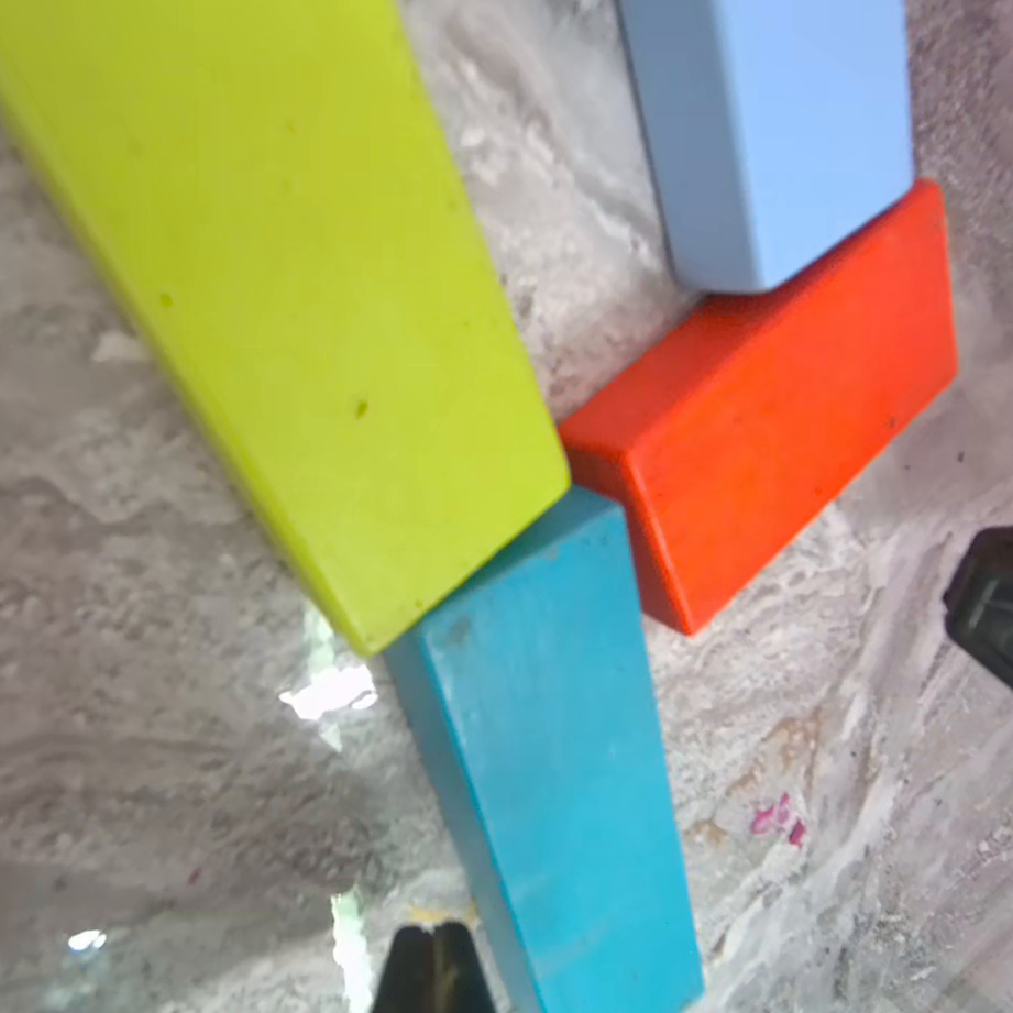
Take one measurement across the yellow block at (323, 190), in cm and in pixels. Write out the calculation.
True span ≈ 3.0 cm
Edge pixels: (125, 309), (437, 123)
Span in the image = √((437 - 125)² + (309 - 123)²) = 363 px
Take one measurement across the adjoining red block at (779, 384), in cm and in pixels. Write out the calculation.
True span ≈ 3.2 cm
Edge pixels: (707, 299), (856, 474)
Span in the image = √((856 - 707)² + (474 - 299)²) = 230 px
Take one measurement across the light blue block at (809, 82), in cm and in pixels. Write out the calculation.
True span ≈ 3.4 cm
Edge pixels: (636, 93), (908, 76)
Span in the image = √((908 - 636)² + (93 - 76)²) = 273 px
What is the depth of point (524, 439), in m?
0.08
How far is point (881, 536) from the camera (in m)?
0.14
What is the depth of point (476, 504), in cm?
7.6
